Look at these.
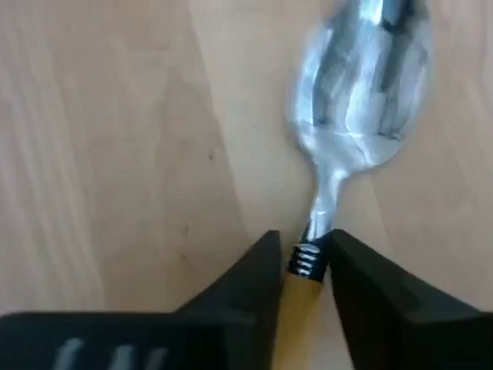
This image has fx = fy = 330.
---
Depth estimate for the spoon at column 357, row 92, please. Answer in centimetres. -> 10.6
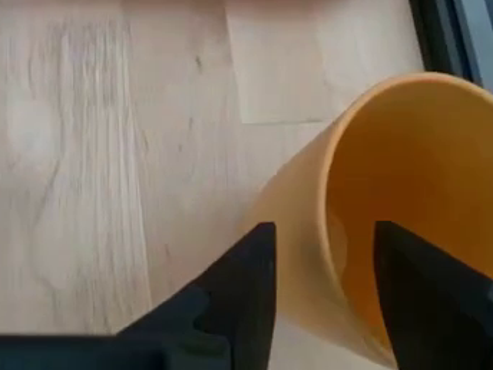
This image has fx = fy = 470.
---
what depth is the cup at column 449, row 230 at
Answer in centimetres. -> 14.6
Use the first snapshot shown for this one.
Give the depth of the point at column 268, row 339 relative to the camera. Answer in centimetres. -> 7.7
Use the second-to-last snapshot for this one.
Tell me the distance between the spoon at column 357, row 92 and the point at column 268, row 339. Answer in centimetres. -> 7.9
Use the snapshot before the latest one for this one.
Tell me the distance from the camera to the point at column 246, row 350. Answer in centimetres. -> 4.9
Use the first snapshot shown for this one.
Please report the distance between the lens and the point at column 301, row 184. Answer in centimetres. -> 10.2
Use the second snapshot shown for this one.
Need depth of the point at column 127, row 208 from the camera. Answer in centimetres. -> 18.3
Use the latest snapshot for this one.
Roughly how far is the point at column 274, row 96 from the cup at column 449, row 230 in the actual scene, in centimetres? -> 10.0
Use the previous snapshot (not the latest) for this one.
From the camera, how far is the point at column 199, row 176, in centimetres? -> 10.0
